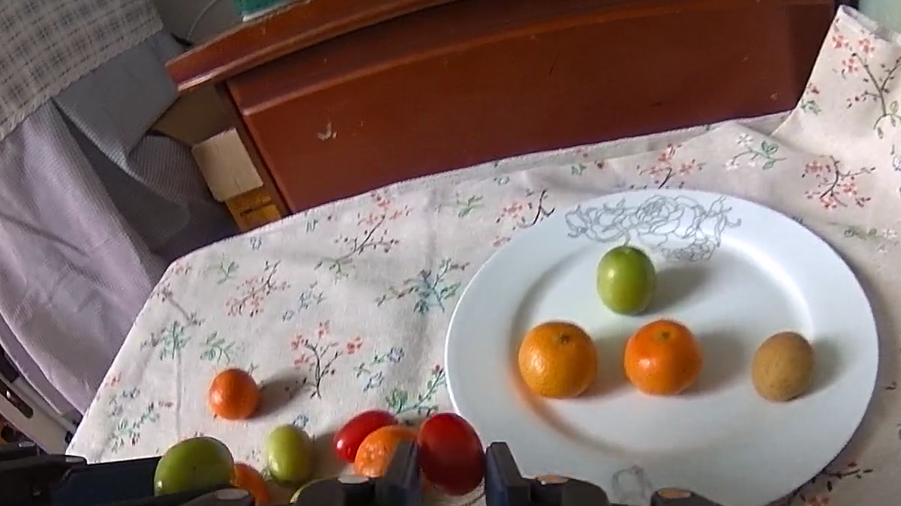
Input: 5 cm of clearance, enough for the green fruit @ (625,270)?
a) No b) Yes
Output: b
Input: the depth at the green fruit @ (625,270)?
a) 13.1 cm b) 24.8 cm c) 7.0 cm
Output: b
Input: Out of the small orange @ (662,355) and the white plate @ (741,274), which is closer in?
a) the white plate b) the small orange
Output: b
